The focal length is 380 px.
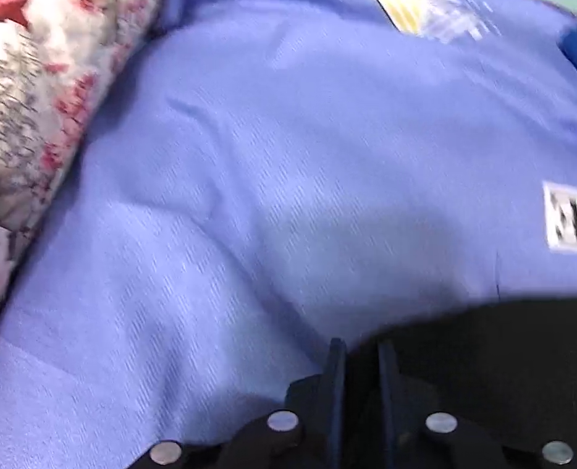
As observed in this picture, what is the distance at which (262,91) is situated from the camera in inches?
8.33

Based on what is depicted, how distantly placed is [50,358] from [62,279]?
4.2 centimetres

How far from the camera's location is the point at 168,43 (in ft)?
0.857

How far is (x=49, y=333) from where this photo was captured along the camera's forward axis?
0.160 meters

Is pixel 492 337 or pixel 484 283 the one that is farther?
pixel 484 283

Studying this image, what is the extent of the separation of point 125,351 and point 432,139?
0.181 metres

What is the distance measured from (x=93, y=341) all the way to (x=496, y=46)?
313 mm

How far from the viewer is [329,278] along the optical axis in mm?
158

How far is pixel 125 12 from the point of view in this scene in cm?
20.7

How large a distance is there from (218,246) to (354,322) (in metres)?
0.068

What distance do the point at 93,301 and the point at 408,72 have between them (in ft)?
0.699

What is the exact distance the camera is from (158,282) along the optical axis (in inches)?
6.32

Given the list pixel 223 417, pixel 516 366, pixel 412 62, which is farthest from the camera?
pixel 412 62

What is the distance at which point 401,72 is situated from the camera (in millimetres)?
209

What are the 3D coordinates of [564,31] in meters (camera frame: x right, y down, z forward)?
(0.235, -0.191, 0.238)

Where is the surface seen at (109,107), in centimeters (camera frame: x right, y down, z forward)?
(-13.4, -9.2, 24.8)

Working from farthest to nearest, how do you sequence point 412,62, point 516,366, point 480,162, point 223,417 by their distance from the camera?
point 412,62, point 480,162, point 223,417, point 516,366

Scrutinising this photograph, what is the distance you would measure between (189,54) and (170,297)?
0.177 m

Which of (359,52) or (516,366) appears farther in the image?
(359,52)

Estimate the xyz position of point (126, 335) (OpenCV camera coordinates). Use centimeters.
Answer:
(-7.2, 4.2, 15.2)

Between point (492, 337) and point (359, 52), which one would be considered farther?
point (359, 52)

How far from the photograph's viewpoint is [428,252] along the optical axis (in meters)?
0.159

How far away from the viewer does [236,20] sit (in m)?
0.250
